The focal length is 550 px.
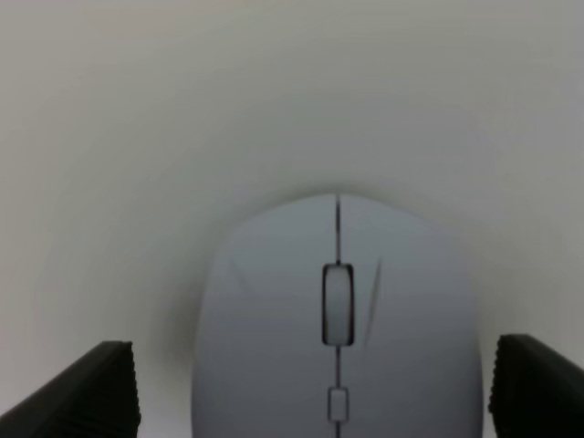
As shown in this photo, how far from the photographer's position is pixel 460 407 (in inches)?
4.45

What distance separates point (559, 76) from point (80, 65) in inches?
4.57

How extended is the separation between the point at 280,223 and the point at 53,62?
0.230 ft

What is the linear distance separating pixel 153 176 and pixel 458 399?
0.284 ft

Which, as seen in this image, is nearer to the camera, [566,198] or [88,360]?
[88,360]

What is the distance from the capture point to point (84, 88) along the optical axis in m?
0.138

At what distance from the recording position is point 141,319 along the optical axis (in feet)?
0.460

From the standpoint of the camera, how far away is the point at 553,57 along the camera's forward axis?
0.134m

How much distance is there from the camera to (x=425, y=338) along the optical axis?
11.4 cm

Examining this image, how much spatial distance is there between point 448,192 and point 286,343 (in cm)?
5.6

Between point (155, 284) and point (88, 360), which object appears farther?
point (155, 284)

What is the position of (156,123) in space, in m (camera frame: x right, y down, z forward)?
(-0.033, -0.023, 0.138)

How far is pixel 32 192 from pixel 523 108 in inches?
4.80

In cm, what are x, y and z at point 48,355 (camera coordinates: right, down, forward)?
(-6.1, 3.5, 14.1)

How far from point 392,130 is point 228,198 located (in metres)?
0.044

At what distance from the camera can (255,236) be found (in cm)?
12.2

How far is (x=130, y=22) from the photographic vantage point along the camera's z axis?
13.7cm

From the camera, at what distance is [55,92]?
0.453 feet

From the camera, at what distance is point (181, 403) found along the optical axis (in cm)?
14.1

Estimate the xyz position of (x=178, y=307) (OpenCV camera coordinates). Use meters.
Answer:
(-0.028, 0.023, 0.140)
